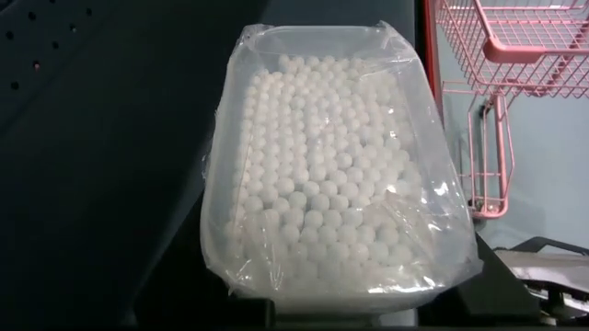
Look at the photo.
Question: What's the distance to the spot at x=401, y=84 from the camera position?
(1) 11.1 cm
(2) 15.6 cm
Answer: (1) 11.1 cm

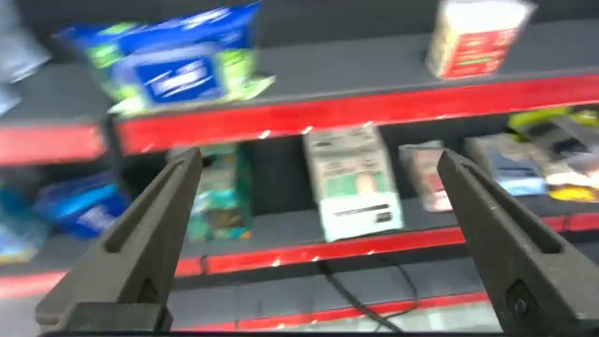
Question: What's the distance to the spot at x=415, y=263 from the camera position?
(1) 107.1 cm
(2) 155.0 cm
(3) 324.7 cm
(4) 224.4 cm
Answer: (1) 107.1 cm

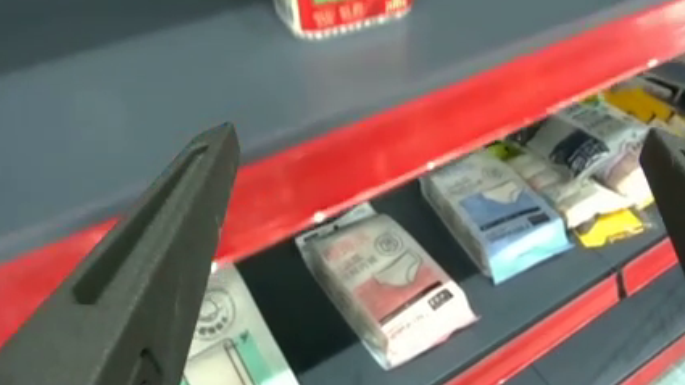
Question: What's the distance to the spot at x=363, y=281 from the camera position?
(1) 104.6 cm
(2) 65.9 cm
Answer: (2) 65.9 cm

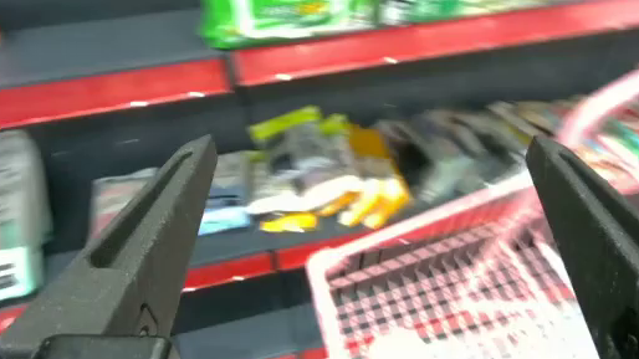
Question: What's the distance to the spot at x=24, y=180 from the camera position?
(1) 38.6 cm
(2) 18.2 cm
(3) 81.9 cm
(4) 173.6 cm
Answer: (3) 81.9 cm

